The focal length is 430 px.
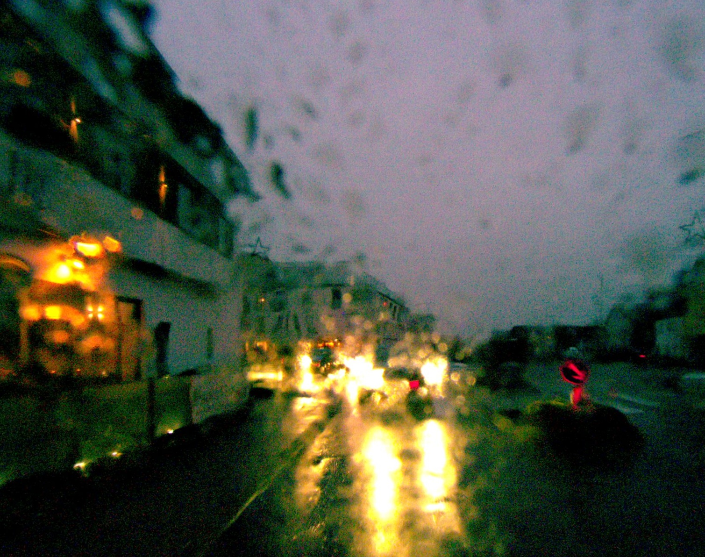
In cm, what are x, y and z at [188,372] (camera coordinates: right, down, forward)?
(-444, 262, 1200)

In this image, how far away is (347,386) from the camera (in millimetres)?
17663

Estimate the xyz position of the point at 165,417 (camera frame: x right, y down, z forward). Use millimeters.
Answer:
(-2693, 2035, 6261)

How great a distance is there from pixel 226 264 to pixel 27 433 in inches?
457

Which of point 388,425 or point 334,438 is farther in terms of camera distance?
point 388,425

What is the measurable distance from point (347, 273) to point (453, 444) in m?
48.0

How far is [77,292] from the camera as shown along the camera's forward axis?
809 centimetres

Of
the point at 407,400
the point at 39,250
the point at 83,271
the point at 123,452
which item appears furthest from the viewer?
the point at 407,400

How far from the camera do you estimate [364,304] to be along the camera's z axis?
51921mm

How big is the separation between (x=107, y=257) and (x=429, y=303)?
2143 inches

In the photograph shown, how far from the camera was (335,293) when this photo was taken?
5366 cm

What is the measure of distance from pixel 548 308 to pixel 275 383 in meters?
11.4

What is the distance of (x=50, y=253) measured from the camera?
758cm

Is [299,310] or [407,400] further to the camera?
[299,310]

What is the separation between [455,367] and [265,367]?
13124 millimetres

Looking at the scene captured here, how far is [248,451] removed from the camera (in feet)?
22.6

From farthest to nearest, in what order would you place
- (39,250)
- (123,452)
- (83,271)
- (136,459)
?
(83,271) > (39,250) > (136,459) > (123,452)

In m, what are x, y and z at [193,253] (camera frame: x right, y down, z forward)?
(-4.37, -0.62, 12.80)

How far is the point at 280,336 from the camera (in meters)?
54.6

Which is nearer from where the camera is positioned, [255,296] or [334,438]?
[334,438]

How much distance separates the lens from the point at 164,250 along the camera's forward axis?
11.2m

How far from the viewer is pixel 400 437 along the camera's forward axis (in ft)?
25.6

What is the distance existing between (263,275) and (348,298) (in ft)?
46.0
